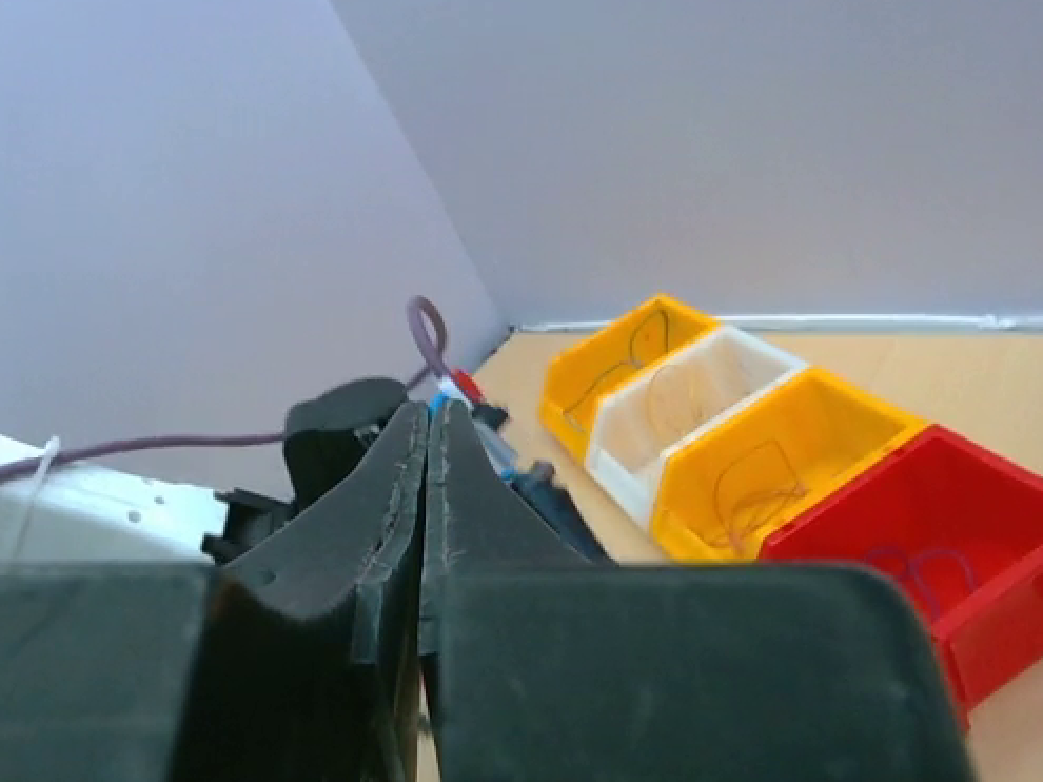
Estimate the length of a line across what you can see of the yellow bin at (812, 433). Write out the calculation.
Physical span ≈ 18.2 cm
Opposite edges: (662, 545), (861, 392)
Span in the image = sqrt((861 - 662)^2 + (545 - 392)^2) = 251 px
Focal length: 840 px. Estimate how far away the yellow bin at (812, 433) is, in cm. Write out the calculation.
Depth = focal length * physical span / span in the image = 840 * 18.2 / 251 = 60.9 cm
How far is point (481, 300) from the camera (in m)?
1.163
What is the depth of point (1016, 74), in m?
0.612
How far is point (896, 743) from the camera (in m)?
0.030
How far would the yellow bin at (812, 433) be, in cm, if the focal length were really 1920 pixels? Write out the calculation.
Depth = focal length * physical span / span in the image = 1920 * 18.2 / 251 = 139.2 cm
